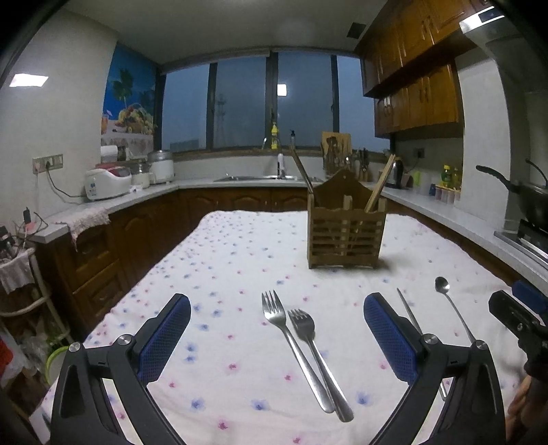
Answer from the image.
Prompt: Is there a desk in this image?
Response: Yes.

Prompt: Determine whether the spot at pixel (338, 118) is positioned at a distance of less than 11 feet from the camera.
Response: Yes.

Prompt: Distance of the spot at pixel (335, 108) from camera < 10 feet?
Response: Yes.

